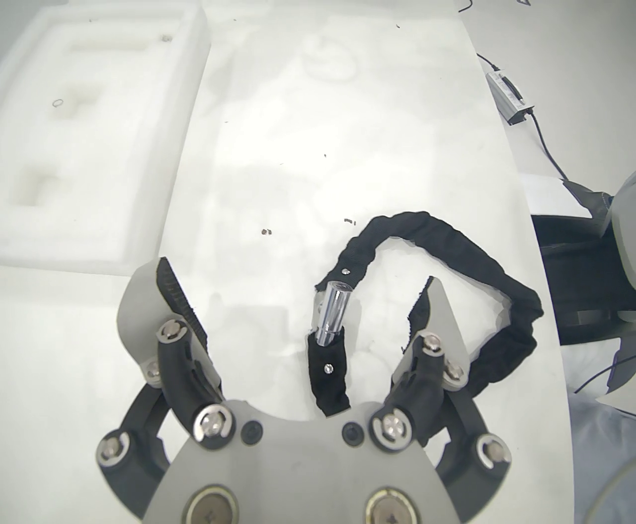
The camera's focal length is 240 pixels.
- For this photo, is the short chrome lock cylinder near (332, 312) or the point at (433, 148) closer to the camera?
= short chrome lock cylinder near (332, 312)
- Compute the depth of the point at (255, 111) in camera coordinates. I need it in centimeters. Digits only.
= 25.8
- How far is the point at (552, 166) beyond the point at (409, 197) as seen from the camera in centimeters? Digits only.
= 82.0
